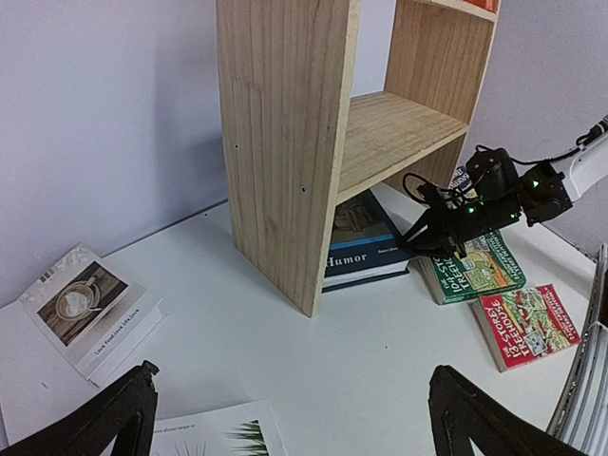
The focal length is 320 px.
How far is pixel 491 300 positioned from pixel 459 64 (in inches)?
16.35

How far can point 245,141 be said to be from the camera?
38.9 cm

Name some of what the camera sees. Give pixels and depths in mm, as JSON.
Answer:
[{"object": "green paperback", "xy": [475, 271], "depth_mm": 503}, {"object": "wooden shelf", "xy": [286, 142], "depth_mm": 330}, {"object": "small white book", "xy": [91, 308], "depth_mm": 394}]

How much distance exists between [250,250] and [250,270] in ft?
0.116

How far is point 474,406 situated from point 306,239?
31.6 cm

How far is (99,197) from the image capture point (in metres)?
0.489

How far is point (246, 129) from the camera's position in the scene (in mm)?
375

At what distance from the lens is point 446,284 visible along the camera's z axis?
0.483m

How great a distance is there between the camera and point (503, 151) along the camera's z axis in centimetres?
37.8

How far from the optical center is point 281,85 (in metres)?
0.297

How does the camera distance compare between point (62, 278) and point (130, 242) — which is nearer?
point (62, 278)

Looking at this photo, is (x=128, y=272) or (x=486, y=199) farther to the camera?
(x=128, y=272)

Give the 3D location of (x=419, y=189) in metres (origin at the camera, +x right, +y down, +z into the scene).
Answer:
(0.220, -0.059, 0.543)

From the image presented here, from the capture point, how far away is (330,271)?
480 millimetres

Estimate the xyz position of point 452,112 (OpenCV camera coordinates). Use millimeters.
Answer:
(297, -208, 537)

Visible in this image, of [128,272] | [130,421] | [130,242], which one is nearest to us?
[130,421]

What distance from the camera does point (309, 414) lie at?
34.9 centimetres

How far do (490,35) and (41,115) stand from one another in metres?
0.715
